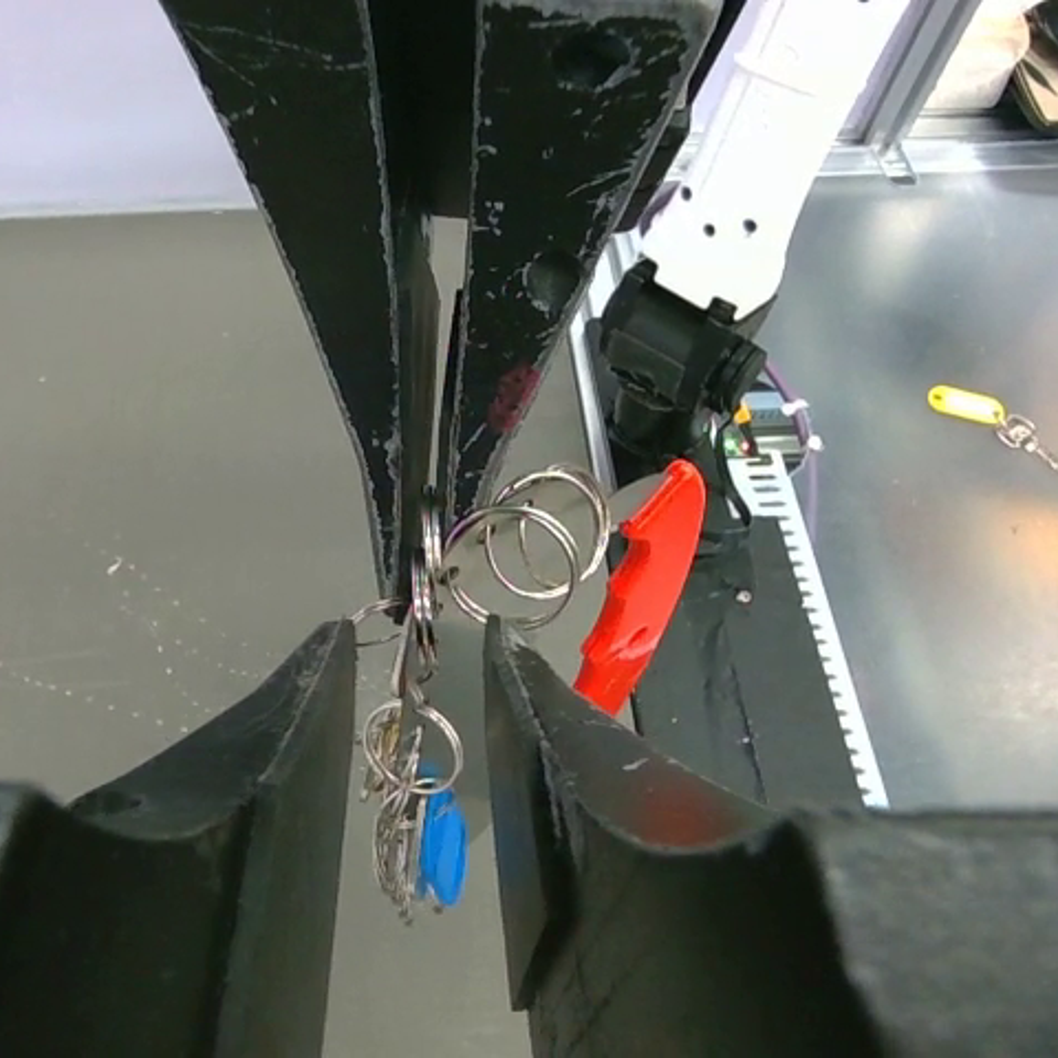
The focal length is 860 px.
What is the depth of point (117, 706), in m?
0.499
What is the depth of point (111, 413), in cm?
60.6
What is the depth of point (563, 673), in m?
0.504
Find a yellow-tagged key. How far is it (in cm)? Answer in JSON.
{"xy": [968, 406], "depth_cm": 59.4}
